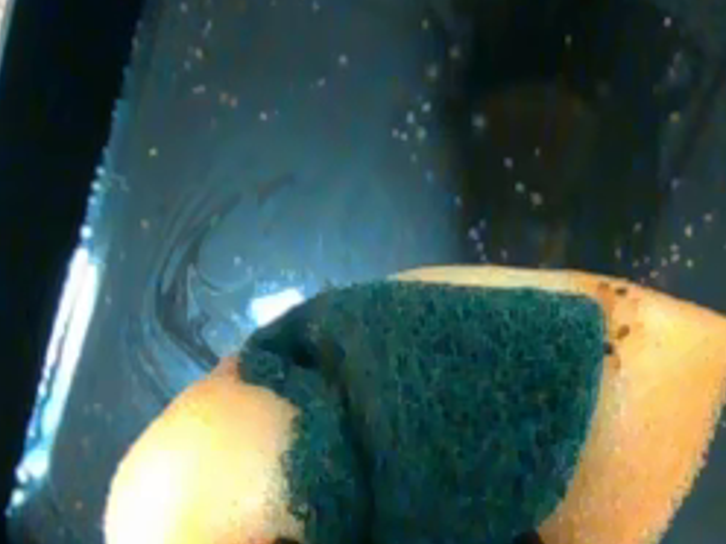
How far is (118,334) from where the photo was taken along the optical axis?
0.203 metres

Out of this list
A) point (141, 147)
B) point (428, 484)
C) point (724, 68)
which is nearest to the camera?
point (428, 484)

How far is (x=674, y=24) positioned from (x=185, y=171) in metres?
0.097

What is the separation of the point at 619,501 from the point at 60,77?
0.118 m

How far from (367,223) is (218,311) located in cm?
3.7

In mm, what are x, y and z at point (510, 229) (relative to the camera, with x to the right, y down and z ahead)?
(29, -8, 184)

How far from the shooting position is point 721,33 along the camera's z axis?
168 mm

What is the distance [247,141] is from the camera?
187mm

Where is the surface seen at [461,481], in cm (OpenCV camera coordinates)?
(0.9, 1.9, 8.9)

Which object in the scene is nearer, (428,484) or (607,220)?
(428,484)

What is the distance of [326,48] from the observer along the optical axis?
0.589 ft

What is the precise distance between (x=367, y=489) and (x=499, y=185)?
101mm

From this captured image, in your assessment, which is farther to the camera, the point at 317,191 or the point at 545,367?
the point at 317,191

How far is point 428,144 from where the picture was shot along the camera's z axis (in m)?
0.182

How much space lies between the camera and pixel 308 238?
191 millimetres

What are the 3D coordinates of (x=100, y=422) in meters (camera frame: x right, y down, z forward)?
(-0.056, 0.032, 0.209)

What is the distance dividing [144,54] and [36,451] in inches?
3.58

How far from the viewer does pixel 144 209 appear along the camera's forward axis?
194mm

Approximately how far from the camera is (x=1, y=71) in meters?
0.147

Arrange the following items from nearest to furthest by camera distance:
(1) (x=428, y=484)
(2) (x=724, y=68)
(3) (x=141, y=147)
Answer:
(1) (x=428, y=484)
(2) (x=724, y=68)
(3) (x=141, y=147)

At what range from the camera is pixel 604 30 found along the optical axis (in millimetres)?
171

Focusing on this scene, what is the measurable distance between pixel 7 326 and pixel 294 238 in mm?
57
